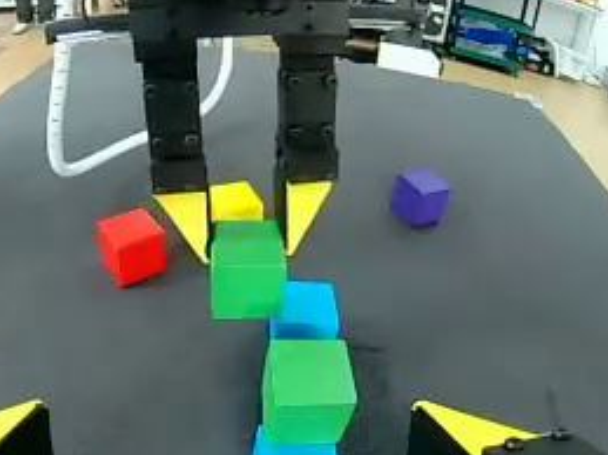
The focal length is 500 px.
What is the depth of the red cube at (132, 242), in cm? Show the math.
Physical size ≈ 4.0 cm
Edge pixels: (124, 215), (144, 280)
Size in the image = √((144 - 124)² + (280 - 215)²) = 68 px
Distance from the camera = focal length × physical size / size in the image = 500 × 4.0 / 68 = 29.4 cm
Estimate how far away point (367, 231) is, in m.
0.34
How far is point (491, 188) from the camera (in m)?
0.41
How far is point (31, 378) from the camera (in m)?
0.23
